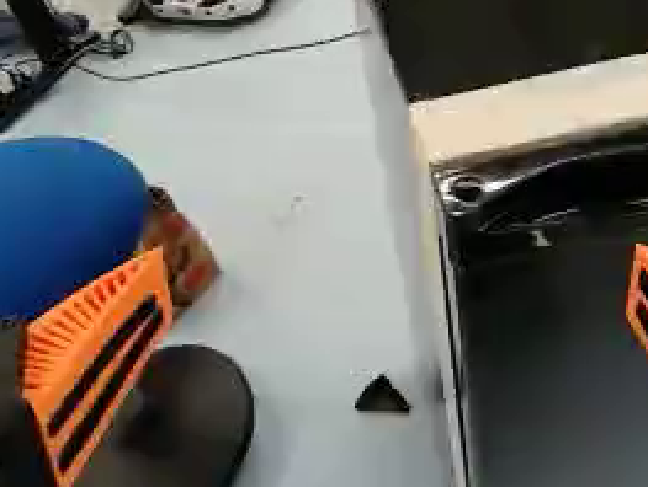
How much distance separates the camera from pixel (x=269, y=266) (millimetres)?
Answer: Somewhere near 1293 millimetres.
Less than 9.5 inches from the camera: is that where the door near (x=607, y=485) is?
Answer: nope
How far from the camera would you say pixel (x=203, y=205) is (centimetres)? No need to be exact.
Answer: About 148 centimetres.
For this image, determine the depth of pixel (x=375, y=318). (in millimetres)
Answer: Approximately 1148 millimetres.
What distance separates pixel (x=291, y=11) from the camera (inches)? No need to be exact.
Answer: 83 inches from the camera.
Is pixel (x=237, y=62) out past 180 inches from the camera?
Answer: nope
